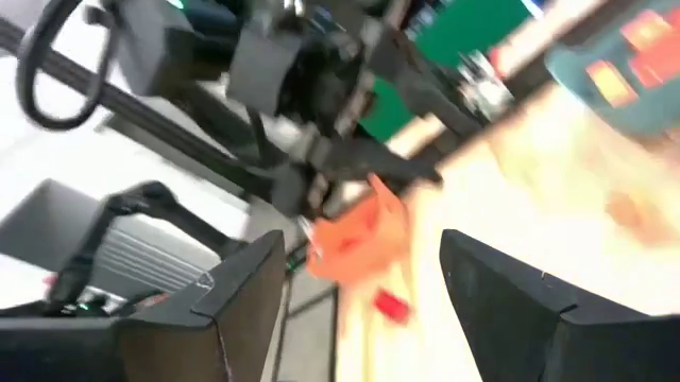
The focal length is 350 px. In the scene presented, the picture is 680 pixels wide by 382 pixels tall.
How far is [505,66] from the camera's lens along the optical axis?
630 mm

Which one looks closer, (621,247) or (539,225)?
(621,247)

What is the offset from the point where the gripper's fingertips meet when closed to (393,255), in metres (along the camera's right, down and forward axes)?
(0.086, 0.098, 0.494)

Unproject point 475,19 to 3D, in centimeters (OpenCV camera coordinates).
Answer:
(54.4, -66.9, 135.7)

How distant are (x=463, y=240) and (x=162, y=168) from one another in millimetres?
4867

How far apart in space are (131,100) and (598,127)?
2.306 ft

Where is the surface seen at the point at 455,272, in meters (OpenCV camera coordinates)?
(0.033, 0.023, 0.096)

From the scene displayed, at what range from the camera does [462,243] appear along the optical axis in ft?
0.31

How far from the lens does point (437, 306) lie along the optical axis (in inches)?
18.92

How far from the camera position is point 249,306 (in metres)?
0.07

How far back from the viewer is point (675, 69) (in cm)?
31.2

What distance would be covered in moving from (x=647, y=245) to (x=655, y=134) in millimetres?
130

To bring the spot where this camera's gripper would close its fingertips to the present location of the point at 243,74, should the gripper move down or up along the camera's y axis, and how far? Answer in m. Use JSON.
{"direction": "up", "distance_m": 0.082}

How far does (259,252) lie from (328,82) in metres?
0.17

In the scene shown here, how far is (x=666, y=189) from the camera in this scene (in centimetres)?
33.2

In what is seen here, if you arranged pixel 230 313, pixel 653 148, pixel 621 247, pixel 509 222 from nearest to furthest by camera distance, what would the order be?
pixel 230 313, pixel 621 247, pixel 653 148, pixel 509 222

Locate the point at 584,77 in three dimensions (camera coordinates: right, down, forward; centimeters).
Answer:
(31.3, -14.0, 43.3)

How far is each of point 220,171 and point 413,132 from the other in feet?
1.38

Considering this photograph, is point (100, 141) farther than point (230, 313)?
Yes

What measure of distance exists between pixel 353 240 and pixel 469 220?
275 mm

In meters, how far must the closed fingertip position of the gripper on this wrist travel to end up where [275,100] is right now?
0.12

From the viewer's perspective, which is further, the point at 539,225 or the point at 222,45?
the point at 539,225

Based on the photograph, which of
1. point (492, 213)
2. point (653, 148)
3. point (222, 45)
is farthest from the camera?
point (492, 213)

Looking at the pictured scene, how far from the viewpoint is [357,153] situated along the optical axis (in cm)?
23.8

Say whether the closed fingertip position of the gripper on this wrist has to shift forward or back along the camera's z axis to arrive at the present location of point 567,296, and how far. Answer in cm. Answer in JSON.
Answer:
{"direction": "back", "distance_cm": 4.4}

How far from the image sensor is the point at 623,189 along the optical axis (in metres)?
0.36

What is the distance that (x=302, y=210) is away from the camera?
25.7 cm
